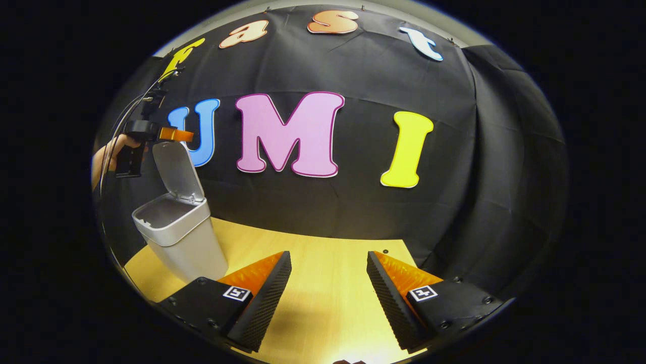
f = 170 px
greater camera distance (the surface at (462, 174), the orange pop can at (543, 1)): Not in this picture.
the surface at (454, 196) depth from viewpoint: 56.1 cm.
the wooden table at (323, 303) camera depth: 35.3 cm.
